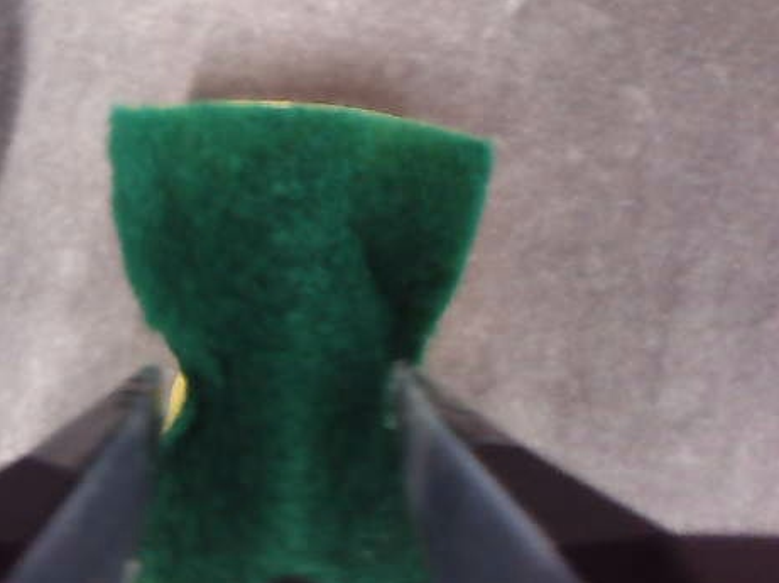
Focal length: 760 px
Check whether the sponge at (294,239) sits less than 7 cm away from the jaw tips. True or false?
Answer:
True.
